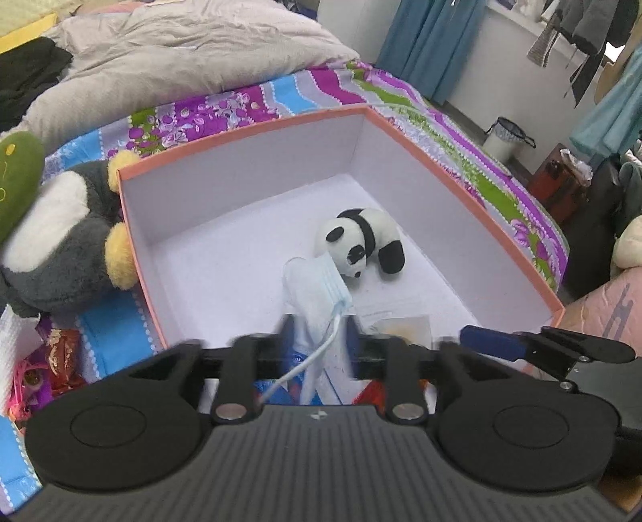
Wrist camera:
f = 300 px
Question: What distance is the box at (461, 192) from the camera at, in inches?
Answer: ~11.5 in

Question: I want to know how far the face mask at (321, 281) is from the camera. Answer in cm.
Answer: ~16.6 cm

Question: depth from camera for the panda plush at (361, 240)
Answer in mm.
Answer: ~310 mm

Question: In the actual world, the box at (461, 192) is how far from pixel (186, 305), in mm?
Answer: ~316 mm

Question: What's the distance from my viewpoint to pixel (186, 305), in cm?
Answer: ~29.2 cm

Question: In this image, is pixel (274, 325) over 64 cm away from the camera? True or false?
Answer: false

